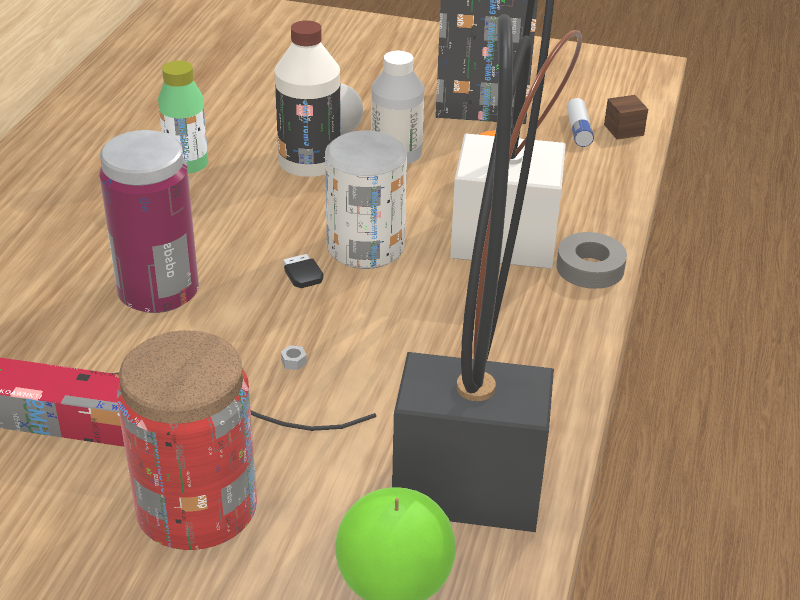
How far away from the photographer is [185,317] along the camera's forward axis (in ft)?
3.63

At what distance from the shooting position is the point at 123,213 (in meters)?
1.04

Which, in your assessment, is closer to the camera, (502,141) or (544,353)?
(502,141)

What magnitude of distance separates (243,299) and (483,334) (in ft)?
1.18

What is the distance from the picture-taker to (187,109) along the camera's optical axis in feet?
4.09

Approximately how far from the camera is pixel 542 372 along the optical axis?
0.90 metres

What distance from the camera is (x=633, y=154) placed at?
4.397ft

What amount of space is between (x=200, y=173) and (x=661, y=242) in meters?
1.48

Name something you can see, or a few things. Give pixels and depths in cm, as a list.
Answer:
- bottle (306, 101): 123.8 cm
- nut (293, 357): 106.8 cm

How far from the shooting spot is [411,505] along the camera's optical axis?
0.84 metres

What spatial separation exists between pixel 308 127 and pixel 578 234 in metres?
0.29

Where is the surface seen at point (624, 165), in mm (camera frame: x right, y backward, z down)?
(237, -1322, -142)

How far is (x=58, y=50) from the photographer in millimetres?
1421

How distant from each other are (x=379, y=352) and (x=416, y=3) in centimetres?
252.0

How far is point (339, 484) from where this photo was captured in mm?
954

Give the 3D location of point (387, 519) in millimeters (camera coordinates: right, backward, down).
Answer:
(-8, -828, 145)

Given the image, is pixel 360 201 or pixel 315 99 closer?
pixel 360 201

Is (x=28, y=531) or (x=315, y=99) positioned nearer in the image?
(x=28, y=531)
